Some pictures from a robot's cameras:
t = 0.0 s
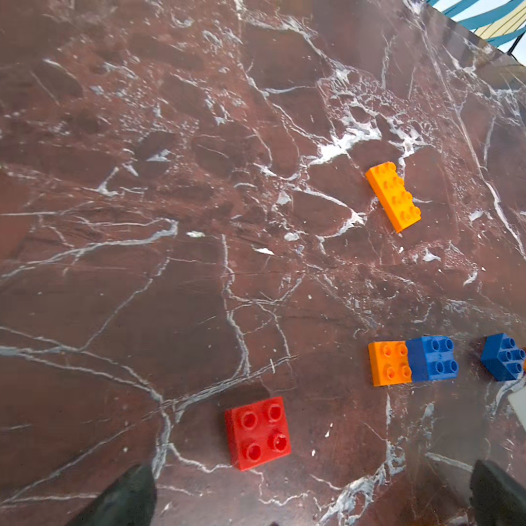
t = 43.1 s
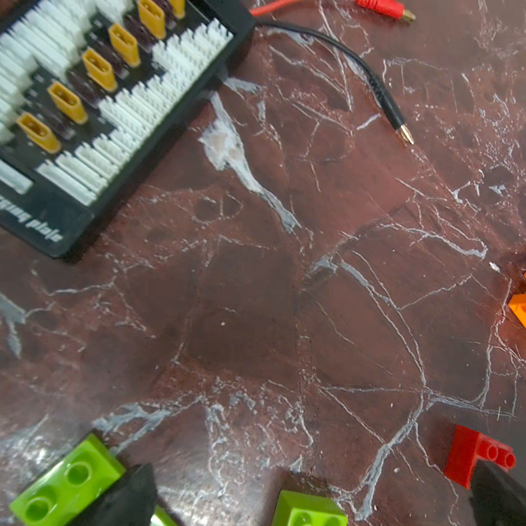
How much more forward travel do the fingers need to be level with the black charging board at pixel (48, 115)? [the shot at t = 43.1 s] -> 8.1 cm
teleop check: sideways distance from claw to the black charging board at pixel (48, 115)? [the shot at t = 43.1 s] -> 10.3 cm to the left
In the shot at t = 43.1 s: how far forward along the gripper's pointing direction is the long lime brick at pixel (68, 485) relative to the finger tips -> 1.9 cm
